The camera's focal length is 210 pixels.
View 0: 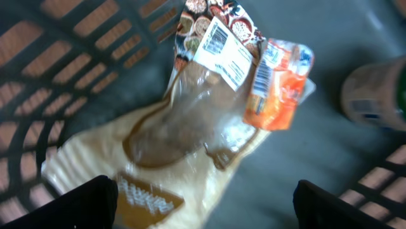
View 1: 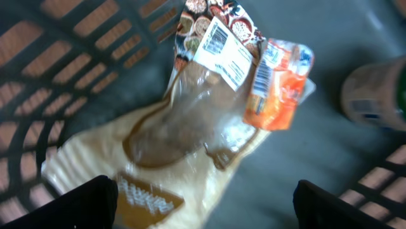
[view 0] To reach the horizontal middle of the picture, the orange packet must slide left.
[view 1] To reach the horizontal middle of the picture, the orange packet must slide left.
